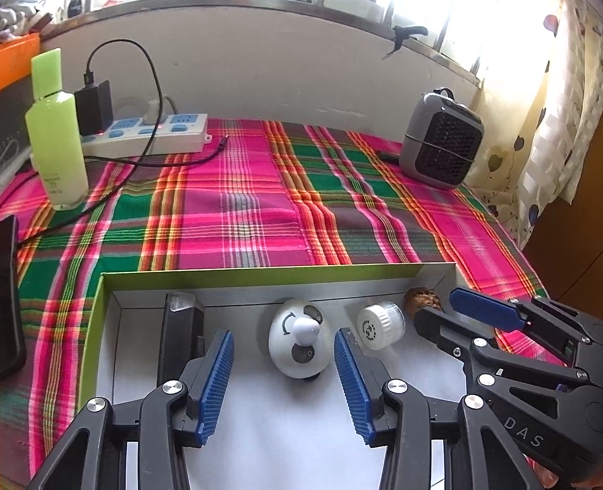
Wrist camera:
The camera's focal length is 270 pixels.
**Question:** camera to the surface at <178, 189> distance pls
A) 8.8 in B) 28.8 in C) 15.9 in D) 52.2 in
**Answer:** A

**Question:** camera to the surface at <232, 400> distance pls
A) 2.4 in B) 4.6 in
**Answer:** B

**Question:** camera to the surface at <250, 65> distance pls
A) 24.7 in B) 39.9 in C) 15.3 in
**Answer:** C

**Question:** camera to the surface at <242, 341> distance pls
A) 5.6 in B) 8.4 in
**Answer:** A

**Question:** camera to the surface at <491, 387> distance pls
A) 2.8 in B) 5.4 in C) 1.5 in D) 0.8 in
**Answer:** A

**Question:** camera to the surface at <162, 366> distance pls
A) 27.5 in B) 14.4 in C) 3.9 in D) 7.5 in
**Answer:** C

